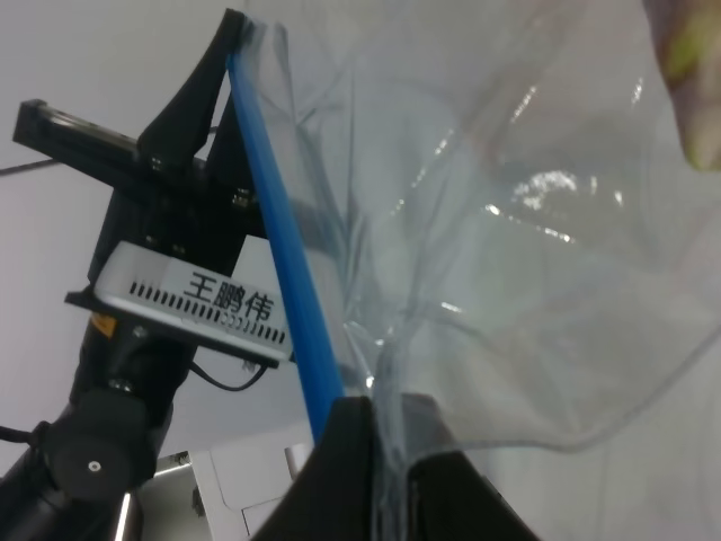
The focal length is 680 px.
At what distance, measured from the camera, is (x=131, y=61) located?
0.599 metres

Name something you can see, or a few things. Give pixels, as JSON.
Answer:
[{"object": "strip", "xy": [286, 272]}]

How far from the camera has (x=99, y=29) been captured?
57.9 centimetres

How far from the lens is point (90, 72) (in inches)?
23.39

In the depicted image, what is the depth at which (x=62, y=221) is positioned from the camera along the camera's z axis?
0.643m

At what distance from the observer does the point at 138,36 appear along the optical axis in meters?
0.591
